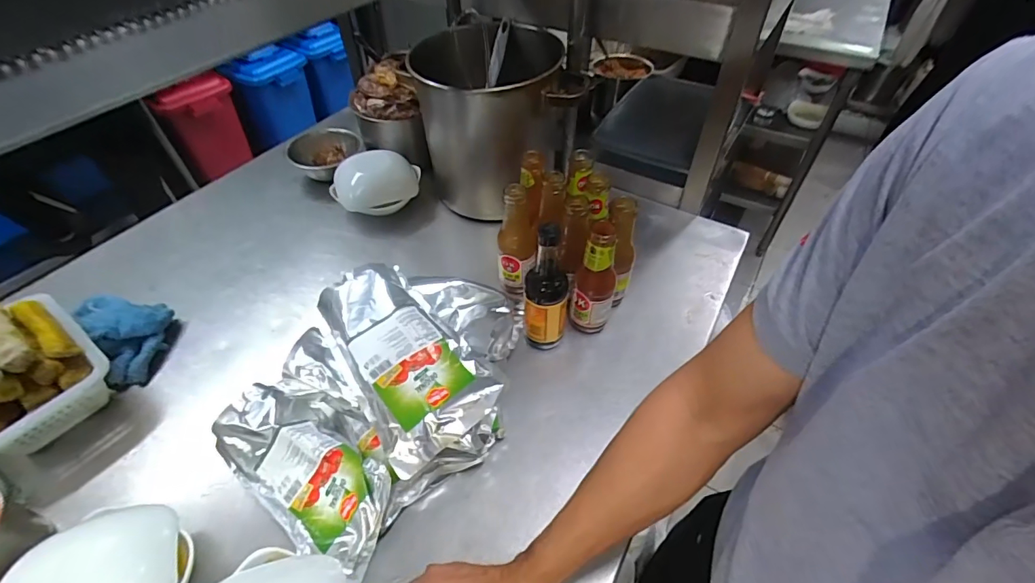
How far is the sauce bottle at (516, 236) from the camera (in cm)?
70.1
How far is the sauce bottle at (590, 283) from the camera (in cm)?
64.3
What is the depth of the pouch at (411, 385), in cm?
55.9
